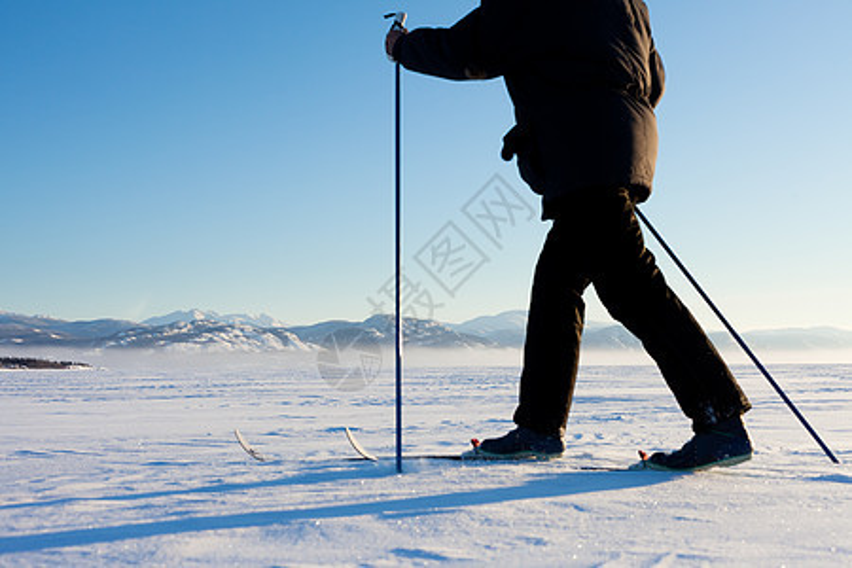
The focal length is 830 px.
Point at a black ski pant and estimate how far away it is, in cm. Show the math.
Location: (629, 300)
Edge pixels: (550, 231), (699, 430)
Size in pixels = √((699 - 550)² + (430 - 231)²) = 249 px
Actual size ≈ 68.1 cm
Depth = focal length × actual size / size in pixels = 830 × 68.1 / 249 = 227.0 cm
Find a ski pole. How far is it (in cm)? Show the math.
Location: (396, 281)
Edge pixels: (396, 12), (400, 470)
Size in pixels = √((400 - 396)² + (470 - 12)²) = 458 px
Actual size ≈ 143.7 cm
Depth = focal length × actual size / size in pixels = 830 × 143.7 / 458 = 260.4 cm
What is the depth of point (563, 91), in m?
2.331
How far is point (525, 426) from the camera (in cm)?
242.8
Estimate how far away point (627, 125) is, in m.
2.327
